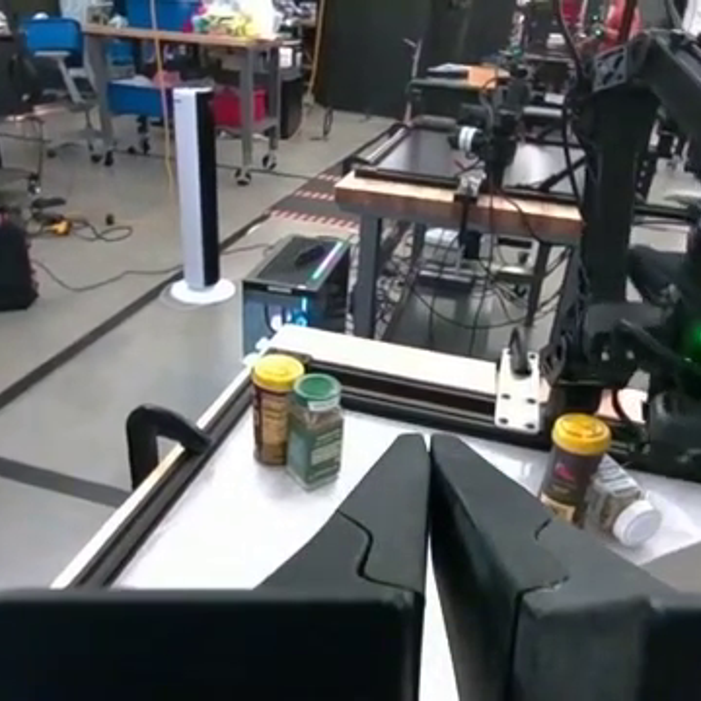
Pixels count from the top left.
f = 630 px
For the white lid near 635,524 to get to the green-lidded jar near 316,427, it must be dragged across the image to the left.
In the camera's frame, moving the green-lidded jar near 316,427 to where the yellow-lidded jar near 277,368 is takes 2 inches left, 2 inches up and 1 inch forward.
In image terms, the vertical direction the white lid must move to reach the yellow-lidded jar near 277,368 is up.
